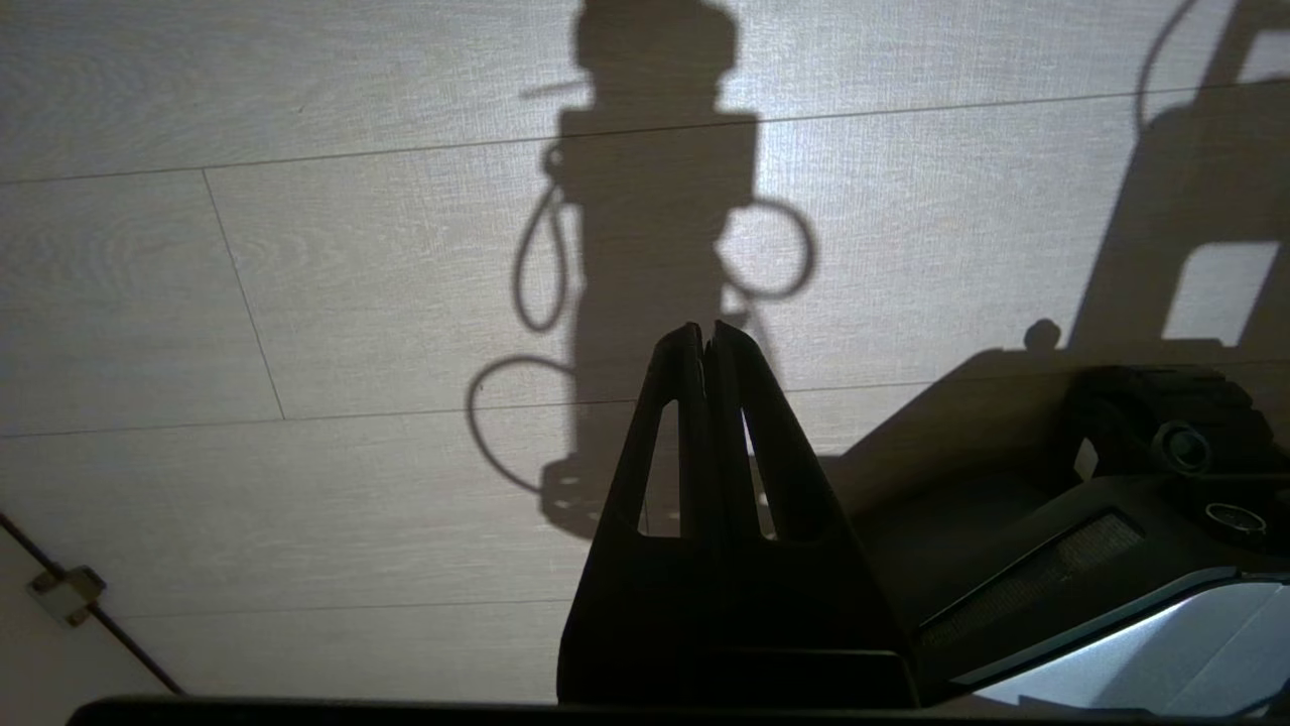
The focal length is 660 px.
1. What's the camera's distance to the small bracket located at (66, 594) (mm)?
About 576 millimeters.
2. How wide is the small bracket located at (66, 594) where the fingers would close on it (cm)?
About 5.6 centimeters.
